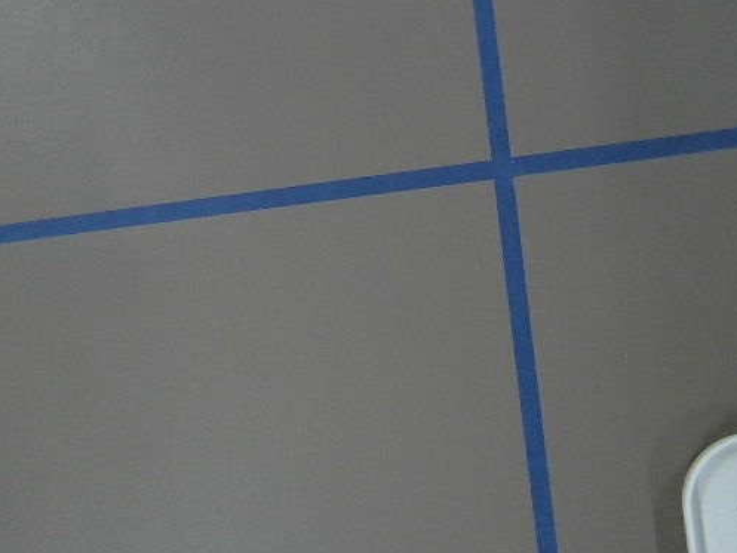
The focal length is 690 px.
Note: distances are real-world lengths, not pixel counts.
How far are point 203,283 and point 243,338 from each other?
3.6 centimetres

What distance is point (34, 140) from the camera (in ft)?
1.242

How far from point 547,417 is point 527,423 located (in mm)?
11

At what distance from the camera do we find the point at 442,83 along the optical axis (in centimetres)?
35.6

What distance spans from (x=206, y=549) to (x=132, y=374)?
0.101 meters

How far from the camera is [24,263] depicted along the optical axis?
0.379 metres

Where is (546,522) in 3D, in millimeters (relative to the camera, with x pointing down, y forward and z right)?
(126, 351, 91)

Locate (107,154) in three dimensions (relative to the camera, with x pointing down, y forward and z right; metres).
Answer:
(-0.066, 0.374, -0.141)

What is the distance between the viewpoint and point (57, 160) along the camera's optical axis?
37.7cm

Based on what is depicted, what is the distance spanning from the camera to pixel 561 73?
1.148ft

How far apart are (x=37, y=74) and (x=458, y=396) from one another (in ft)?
0.938

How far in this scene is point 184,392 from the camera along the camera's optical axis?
1.215 feet

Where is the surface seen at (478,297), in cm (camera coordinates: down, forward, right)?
(1.1, 35.4, 5.7)

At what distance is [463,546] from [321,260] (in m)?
0.165

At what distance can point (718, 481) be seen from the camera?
339 millimetres

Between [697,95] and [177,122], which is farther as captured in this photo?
[177,122]

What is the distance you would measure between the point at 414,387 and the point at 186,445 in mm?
126

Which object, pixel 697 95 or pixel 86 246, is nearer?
pixel 697 95

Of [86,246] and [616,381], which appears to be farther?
[86,246]

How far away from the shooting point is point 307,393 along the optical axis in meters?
0.363

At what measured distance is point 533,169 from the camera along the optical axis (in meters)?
0.352
